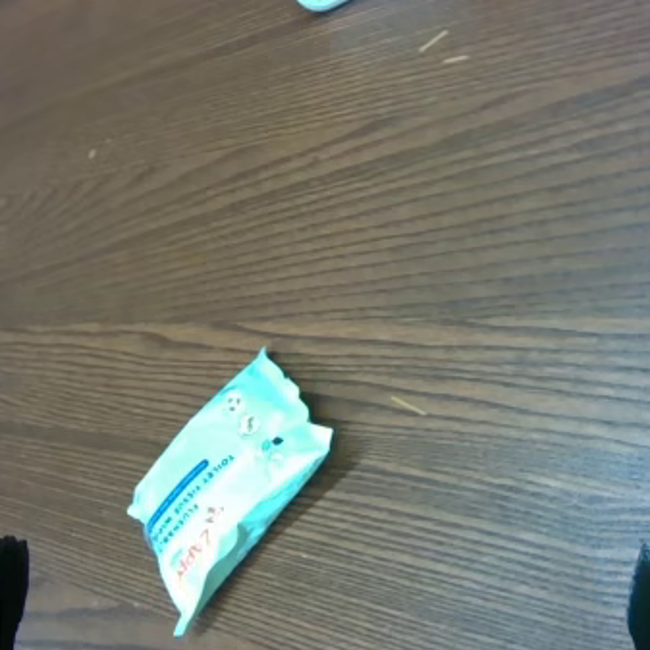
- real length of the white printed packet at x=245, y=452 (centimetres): 10.8
